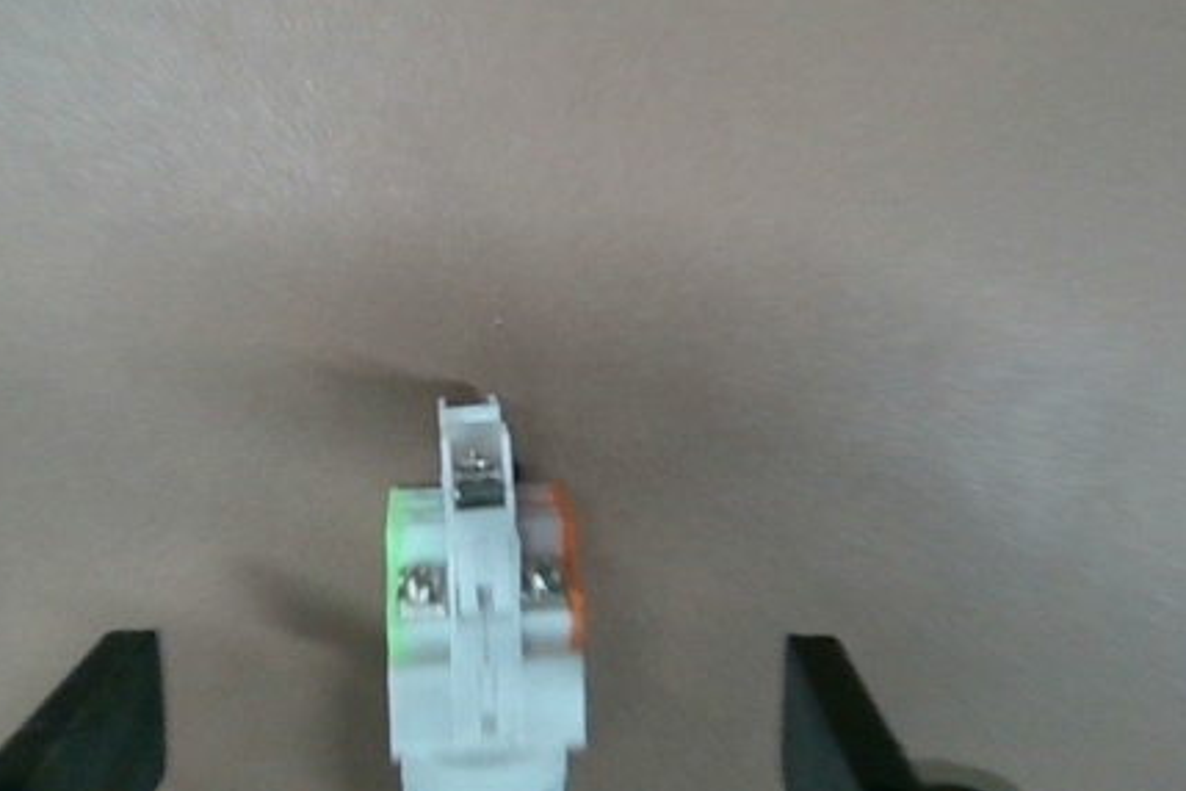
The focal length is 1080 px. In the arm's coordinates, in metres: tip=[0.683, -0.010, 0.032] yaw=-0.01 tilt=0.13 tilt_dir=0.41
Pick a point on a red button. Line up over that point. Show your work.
Red button: at (479, 690)
Where the gripper would land: (472, 696)
Offset right in the image ~ 0.001 m
Offset up in the image ~ 0.002 m
Image right, in the arm's axes = (cos(yaw), sin(yaw)) = (cos(-0.01), sin(-0.01)) = (1.000, -0.010)
Image up, in the arm's axes = (-sin(yaw), cos(yaw)) = (0.010, 1.000)
Move = offset right * image right + offset up * image up = 0.001 * (1.000, -0.010) + 0.002 * (0.010, 1.000) = (0.001, 0.002) m
New position = tip + move = (0.683, -0.010) + (0.001, 0.002) = (0.684, -0.008) m
Length of the move = sqrt(0.001**2 + 0.002**2) = 0.002 m
Lined up before the move (within 0.02 m)? 0.002 < 0.02, so yes
